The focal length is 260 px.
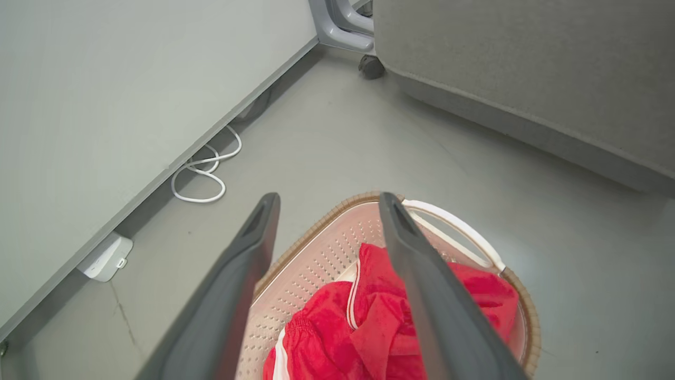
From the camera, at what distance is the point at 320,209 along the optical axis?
0.49 metres

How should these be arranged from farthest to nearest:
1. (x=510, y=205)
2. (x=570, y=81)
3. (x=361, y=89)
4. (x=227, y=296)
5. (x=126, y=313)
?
(x=361, y=89), (x=126, y=313), (x=510, y=205), (x=570, y=81), (x=227, y=296)

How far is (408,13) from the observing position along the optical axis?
369 millimetres

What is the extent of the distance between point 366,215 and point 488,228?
22.1 cm

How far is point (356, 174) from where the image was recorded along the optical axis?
51.2 centimetres

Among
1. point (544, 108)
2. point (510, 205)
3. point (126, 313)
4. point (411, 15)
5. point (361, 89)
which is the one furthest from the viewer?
point (361, 89)

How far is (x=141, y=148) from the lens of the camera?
46.5cm

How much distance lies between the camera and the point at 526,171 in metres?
0.44

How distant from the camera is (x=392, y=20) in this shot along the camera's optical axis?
0.40m

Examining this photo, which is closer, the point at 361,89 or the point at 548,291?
the point at 548,291

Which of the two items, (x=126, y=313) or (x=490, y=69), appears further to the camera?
(x=126, y=313)

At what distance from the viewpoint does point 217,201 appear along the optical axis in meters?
0.55

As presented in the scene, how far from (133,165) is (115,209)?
9.6 centimetres

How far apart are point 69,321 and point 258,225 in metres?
0.70

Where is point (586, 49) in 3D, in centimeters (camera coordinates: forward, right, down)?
(25.5, 26.0, -13.7)

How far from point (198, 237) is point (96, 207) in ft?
0.60

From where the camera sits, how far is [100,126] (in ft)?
1.32

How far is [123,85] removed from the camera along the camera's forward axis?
1.314 feet

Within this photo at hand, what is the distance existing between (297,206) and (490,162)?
0.37 m

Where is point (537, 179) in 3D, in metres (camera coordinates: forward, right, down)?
(0.429, 0.340, -0.003)

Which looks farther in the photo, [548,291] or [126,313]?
[126,313]

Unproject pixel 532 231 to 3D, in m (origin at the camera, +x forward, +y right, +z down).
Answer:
(0.391, 0.301, 0.079)

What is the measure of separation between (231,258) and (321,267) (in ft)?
0.96
